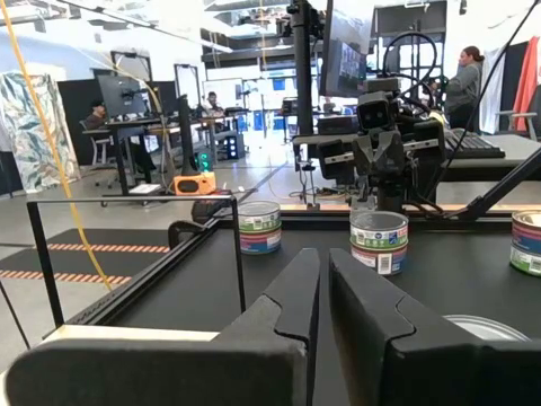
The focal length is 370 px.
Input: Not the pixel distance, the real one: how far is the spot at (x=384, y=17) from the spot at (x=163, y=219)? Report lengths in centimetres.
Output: About 370 cm.
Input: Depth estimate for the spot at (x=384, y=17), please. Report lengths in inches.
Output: About 182 in.
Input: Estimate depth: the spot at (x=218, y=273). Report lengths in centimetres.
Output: About 58 cm.
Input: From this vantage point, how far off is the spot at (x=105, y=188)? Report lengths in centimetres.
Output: About 484 cm.
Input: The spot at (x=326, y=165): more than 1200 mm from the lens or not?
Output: No.
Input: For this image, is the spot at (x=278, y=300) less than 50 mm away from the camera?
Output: No.
